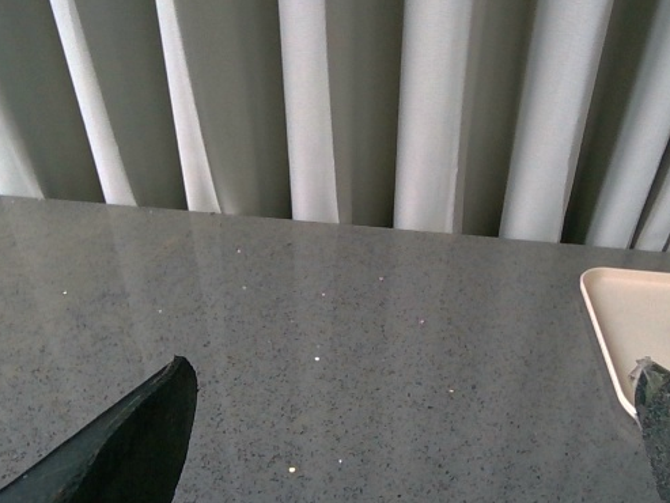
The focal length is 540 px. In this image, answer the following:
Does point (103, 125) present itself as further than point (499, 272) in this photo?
Yes

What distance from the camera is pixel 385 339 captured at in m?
0.489

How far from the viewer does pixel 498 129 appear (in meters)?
0.611

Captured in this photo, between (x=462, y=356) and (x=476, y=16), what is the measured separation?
1.082 feet

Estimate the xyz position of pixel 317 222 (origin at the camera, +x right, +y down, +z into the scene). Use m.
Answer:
(-0.021, -0.036, 0.687)

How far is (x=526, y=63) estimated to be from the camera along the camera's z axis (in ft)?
1.831

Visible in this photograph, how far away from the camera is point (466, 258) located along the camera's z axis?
60.9 cm

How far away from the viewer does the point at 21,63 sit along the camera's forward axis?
67.2 cm

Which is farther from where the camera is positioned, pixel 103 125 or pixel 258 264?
pixel 103 125

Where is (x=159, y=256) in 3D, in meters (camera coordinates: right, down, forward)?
(-0.196, 0.006, 0.619)

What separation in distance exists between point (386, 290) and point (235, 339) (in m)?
0.161

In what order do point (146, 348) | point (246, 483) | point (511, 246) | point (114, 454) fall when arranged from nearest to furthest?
point (114, 454), point (246, 483), point (146, 348), point (511, 246)

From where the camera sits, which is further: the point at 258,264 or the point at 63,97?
the point at 63,97

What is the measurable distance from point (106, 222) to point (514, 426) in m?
0.539

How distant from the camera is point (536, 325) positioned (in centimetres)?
50.2

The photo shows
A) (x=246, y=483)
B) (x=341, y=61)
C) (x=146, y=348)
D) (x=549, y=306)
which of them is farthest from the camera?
(x=341, y=61)

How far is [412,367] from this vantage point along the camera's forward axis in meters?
0.454

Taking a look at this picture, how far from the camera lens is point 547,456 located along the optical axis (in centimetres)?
37.4

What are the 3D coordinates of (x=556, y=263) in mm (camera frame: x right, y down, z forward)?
(250, 13, 599)

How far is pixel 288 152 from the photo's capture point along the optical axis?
0.675m

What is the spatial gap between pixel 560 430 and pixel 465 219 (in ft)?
1.065

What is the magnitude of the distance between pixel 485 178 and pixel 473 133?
63mm

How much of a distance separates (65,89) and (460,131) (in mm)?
490
